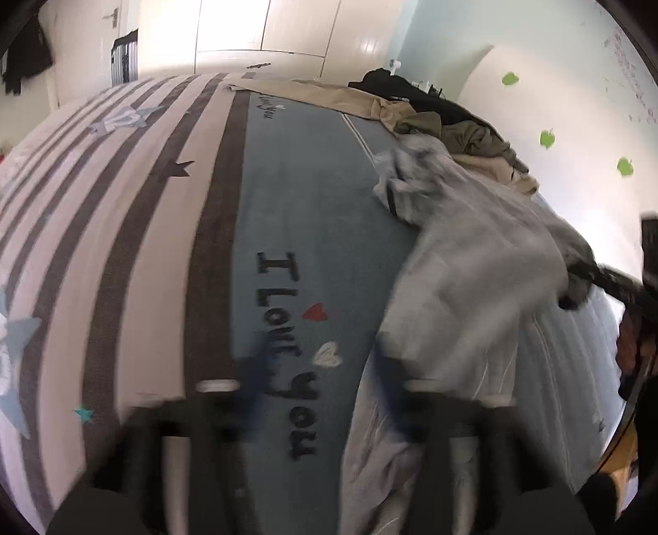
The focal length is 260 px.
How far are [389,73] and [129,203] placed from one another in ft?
2.884

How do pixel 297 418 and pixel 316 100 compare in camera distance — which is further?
pixel 316 100

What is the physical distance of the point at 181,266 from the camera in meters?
0.214

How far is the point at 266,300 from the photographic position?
21.8 centimetres

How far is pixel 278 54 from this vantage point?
1105mm

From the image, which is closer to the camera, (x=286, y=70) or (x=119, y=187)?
(x=119, y=187)

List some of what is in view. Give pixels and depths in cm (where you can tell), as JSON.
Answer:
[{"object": "bed cover", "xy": [133, 254], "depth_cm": 20.6}, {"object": "garment", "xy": [474, 267]}]

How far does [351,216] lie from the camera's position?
0.320 meters

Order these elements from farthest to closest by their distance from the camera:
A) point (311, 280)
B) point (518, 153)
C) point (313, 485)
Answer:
point (518, 153), point (311, 280), point (313, 485)

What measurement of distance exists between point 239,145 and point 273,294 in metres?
0.283

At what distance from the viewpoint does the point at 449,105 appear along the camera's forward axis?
0.600 m

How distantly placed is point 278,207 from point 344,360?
189 millimetres

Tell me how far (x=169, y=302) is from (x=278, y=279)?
0.103 meters

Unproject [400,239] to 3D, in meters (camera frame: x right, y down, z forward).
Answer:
(0.091, -0.036, 0.317)

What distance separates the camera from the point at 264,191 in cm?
30.8

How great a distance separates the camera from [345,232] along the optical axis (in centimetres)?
29.8

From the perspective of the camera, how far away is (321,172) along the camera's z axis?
1.209ft

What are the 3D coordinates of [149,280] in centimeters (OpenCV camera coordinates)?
(-16.7, 1.2, 19.6)
